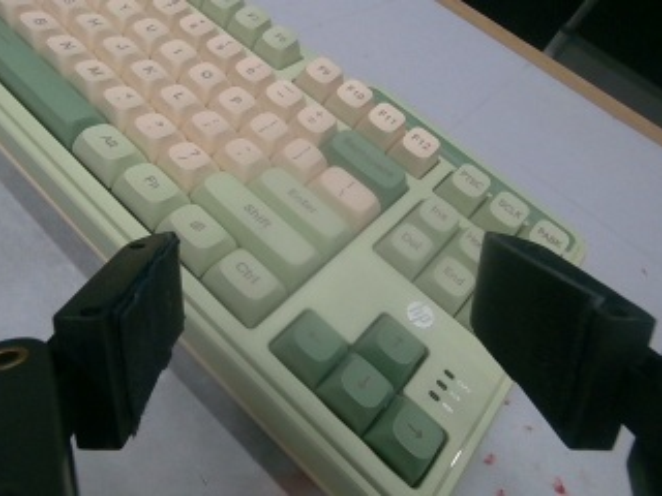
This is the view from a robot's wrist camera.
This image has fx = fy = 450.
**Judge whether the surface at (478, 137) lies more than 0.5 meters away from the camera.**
no

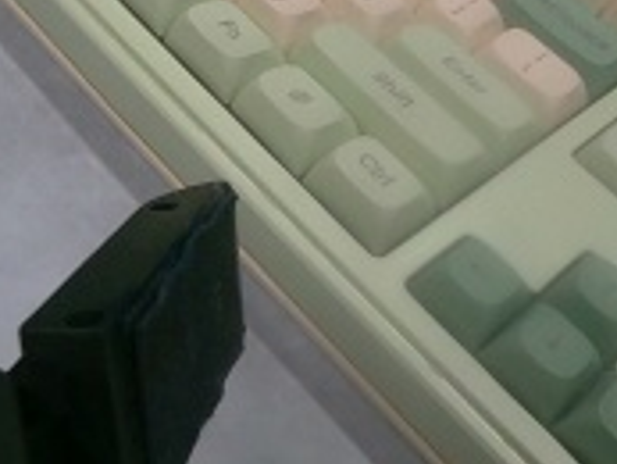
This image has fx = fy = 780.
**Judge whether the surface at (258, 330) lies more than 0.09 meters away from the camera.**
yes

